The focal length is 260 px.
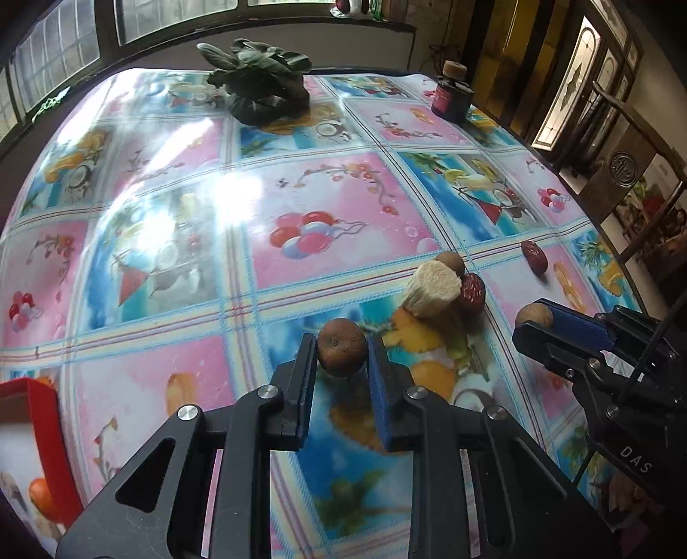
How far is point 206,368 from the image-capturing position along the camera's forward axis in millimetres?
125

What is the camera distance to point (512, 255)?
187 millimetres

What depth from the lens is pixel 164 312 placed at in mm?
139

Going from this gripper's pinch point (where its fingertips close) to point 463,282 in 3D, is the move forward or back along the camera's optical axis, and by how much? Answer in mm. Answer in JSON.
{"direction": "forward", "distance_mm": 21}

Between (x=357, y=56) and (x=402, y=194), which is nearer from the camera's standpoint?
(x=402, y=194)

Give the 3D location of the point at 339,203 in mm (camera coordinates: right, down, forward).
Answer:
(-1, -59, 195)

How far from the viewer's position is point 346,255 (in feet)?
0.560

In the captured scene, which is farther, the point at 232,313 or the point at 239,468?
the point at 232,313

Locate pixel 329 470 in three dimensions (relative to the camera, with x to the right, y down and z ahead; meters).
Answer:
(-0.005, 0.093, 0.106)

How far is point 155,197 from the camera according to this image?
0.191 metres

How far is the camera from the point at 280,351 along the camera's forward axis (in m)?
0.135

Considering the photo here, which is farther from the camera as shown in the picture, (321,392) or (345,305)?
(345,305)

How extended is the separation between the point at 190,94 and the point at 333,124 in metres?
0.237

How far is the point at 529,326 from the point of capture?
11.0 centimetres

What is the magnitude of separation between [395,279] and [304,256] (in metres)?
0.060

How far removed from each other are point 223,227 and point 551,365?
220mm

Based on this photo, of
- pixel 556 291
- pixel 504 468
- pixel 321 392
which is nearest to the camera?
pixel 504 468

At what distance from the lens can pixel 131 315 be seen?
0.440 ft

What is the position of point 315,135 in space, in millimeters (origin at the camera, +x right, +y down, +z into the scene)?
(-27, -155, 252)

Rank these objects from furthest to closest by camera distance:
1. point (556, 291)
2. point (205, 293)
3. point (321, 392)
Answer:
point (556, 291) → point (205, 293) → point (321, 392)

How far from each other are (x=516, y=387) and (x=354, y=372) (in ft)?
0.363

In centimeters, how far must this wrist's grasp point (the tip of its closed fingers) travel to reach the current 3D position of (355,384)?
2.1

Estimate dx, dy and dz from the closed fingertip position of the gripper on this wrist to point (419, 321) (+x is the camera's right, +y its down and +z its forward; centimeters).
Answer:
(4.7, -1.1, 2.1)

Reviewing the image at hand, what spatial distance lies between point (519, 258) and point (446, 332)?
10.6cm

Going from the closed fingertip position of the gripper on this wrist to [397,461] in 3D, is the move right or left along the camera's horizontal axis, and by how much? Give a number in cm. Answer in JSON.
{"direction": "right", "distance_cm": 3.0}

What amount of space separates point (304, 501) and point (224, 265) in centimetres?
14.5

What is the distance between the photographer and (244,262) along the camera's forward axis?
161 mm
